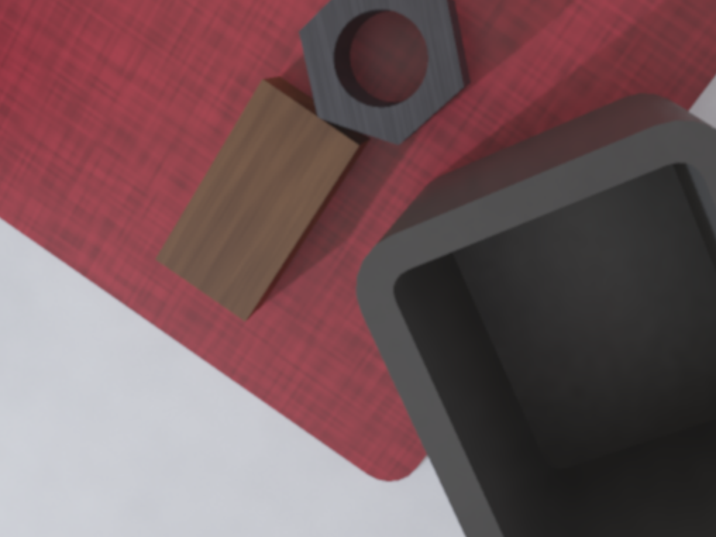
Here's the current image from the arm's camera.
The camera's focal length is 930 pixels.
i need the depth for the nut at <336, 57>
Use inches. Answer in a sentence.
From where the picture was taken, the nut at <336, 57> is about 9.4 inches away.
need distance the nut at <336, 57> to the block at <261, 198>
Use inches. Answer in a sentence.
The distance of the nut at <336, 57> from the block at <261, 198> is about 1.7 inches.
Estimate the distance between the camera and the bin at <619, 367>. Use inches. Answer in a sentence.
The camera is separated from the bin at <619, 367> by 10.2 inches.
